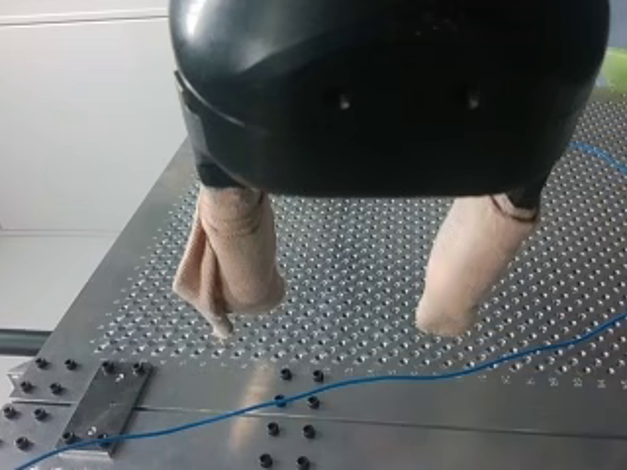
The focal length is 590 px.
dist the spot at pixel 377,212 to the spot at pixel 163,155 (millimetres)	1138
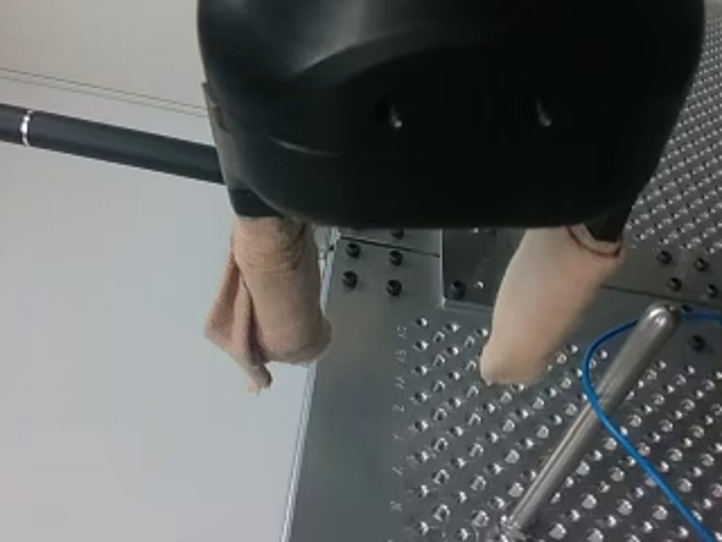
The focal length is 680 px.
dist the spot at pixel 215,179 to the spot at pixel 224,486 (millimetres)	727
